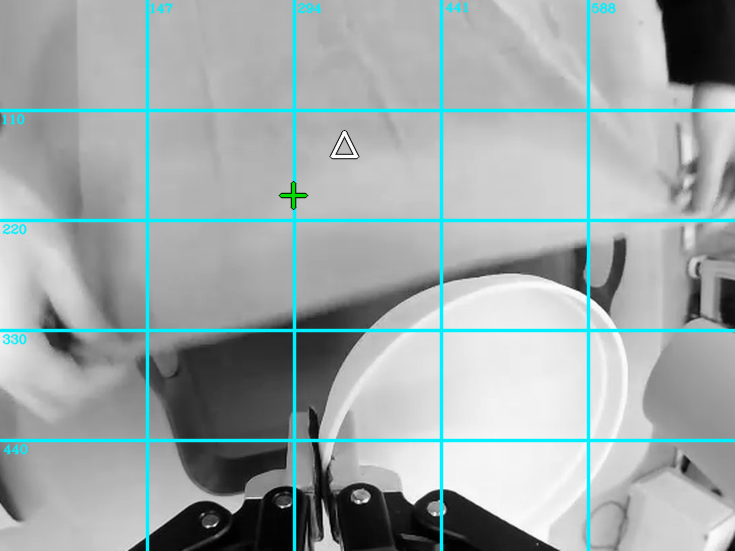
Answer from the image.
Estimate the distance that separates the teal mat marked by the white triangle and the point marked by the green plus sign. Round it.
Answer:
Around 5 centimeters, point to point.
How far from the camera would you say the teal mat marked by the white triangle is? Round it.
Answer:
Around 33 centimeters.
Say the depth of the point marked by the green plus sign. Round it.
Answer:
Maybe 31 centimeters.
